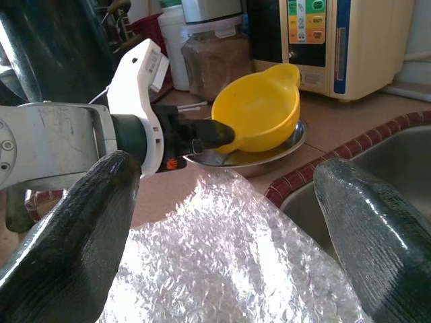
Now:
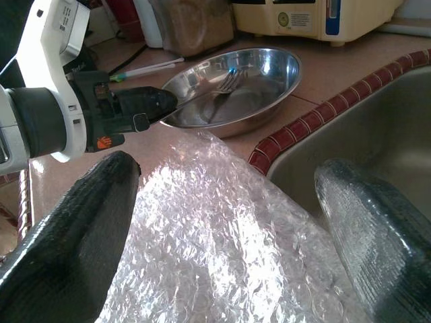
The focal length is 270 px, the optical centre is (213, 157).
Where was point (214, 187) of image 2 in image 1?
[237, 215]
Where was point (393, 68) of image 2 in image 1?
[392, 126]
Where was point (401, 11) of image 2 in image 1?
[401, 76]
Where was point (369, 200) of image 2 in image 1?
on the gripper
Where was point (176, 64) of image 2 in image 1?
[200, 107]
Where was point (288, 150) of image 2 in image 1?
[298, 190]
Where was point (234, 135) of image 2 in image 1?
[252, 175]
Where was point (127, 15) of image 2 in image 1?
hidden
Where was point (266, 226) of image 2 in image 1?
[280, 246]
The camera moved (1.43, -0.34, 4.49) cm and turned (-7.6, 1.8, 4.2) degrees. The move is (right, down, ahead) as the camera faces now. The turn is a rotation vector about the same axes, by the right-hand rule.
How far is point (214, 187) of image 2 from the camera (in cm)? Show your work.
Match in image 1: (237, 215)
Lens distortion: small
Corrected for the turn = (237, 215) rotated by (7.6, -1.8, -4.2) degrees = (231, 177)
Disparity in x = 231 - 214 = 17 px
Pixels from centre = 231 - 213 = 18 px
Depth = (focal length * move right - pixels from centre * move ahead) / disparity = (270 * 1.43 - 18 * 4.49) / 17 = (386.1 - 80.82) / 17 = 305.28 / 17 = 18.0 cm
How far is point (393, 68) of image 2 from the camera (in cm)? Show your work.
Match in image 1: (392, 126)
Lens distortion: small
Corrected for the turn = (392, 126) rotated by (7.6, -1.8, -4.2) degrees = (381, 77)
Disparity in x = 381 - 393 = -12 px
Pixels from centre = 381 - 213 = 168 px
Depth = (focal length * move right - pixels from centre * move ahead) / disparity = (270 * 1.43 - 168 * 4.49) / (-12) = (386.1 - 754.32) / (-12) = -368.22 / (-12) = 30.7 cm
